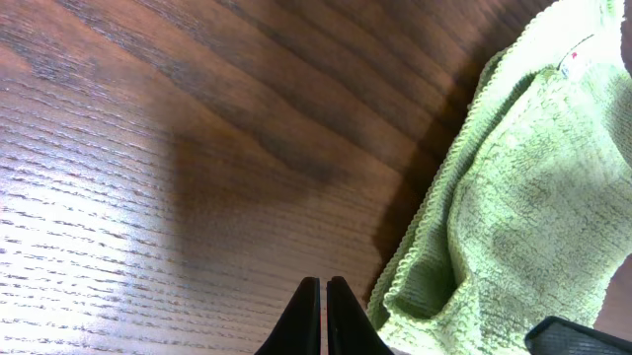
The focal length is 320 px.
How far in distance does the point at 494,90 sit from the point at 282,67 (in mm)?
84

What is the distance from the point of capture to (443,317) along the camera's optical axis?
0.111m

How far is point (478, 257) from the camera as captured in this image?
5.27 inches

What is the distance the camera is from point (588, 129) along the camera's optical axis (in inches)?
5.85

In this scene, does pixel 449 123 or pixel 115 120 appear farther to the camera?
pixel 449 123

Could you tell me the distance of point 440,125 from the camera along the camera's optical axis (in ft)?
0.469

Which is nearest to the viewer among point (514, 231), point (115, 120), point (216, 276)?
point (115, 120)

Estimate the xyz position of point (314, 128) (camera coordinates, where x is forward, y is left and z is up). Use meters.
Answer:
(0.121, 0.002, 0.019)

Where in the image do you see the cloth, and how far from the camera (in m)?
[513, 198], 0.139 m

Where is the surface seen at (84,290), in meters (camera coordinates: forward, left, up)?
(0.103, 0.076, -0.036)

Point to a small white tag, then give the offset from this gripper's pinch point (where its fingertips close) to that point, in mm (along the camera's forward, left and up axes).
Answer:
(575, 61), offset (48, -117, 87)

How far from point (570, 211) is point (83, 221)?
208mm

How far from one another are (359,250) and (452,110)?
75mm

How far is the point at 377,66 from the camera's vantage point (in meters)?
0.126

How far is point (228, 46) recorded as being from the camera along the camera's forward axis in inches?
4.10

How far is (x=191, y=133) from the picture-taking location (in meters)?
0.105

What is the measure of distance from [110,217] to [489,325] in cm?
15.2

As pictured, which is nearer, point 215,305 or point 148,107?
point 148,107

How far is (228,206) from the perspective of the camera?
0.115 metres
